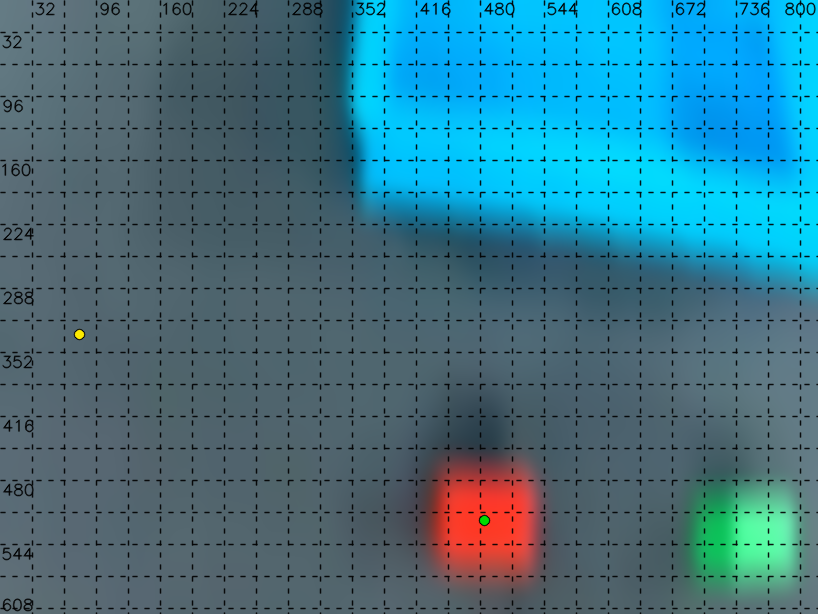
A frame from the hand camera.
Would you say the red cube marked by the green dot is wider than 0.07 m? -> No
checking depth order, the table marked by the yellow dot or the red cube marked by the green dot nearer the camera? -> The red cube, by the look of it.
